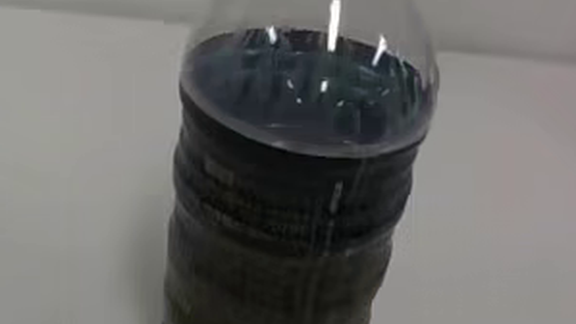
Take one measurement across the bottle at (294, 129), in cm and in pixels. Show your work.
True span: about 6.5 cm
Edges: (179, 95), (413, 166)
Span in the image = sqrt((413 - 179)^2 + (166 - 95)^2) = 245 px
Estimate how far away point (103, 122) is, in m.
0.40
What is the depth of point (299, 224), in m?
0.19
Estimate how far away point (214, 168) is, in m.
0.19
